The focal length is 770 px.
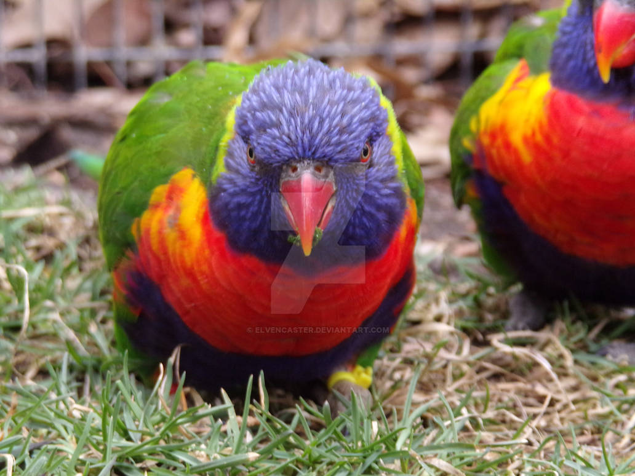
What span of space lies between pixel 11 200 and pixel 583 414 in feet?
8.90

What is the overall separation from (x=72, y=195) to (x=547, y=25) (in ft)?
8.37

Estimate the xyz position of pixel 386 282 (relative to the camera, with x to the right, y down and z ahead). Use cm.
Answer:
(20, 13, 224)

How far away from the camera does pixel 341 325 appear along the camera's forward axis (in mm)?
2250

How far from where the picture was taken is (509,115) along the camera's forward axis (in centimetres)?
279

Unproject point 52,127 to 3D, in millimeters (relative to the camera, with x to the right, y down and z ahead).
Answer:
(-1772, -739, 5129)

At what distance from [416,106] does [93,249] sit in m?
2.94

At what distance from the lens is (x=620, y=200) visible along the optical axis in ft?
8.43

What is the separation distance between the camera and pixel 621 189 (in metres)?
2.54

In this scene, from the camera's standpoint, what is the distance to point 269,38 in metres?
5.93

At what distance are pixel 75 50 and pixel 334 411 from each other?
13.9ft

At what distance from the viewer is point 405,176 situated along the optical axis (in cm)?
235

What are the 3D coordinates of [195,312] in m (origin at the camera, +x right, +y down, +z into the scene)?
(-0.35, 0.21, 2.19)

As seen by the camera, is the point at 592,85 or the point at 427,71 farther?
the point at 427,71

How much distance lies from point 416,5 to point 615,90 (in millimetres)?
3775

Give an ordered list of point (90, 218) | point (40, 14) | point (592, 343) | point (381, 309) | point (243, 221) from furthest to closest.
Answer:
point (40, 14), point (90, 218), point (592, 343), point (381, 309), point (243, 221)

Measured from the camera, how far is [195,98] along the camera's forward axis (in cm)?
250

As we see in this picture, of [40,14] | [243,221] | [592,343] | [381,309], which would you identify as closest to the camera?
[243,221]

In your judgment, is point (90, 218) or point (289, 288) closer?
point (289, 288)

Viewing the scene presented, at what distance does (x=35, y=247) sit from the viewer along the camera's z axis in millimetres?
3402

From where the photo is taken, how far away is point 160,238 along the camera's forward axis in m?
2.20

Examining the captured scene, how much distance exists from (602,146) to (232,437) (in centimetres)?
151

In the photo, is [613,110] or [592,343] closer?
[613,110]
